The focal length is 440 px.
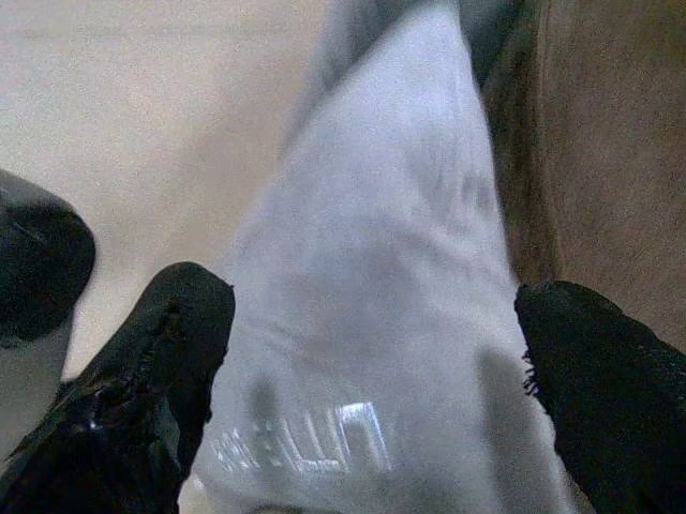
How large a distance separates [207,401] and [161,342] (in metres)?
0.02

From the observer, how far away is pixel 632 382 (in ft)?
0.22

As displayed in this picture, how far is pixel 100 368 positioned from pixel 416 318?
0.10 m

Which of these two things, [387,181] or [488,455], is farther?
[387,181]

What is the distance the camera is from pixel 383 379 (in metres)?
0.14

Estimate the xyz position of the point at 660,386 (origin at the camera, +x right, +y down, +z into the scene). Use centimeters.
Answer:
(4.6, 1.9, 6.4)

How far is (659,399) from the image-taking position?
0.06 m

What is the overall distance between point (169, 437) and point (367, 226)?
0.10m

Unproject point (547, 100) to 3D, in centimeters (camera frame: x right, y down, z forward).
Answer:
(9.1, -7.0, 19.5)

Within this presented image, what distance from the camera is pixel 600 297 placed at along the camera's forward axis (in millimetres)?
89

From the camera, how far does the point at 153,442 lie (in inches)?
2.47

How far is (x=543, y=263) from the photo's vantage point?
0.586 ft

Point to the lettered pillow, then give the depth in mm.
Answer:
[375, 300], 144 mm

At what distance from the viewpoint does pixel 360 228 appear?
154 mm

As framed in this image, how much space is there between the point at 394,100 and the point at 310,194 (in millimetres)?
57

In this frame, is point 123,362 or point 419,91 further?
point 419,91

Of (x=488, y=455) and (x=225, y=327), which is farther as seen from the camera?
(x=488, y=455)

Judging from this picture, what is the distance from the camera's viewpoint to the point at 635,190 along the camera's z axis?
0.15m
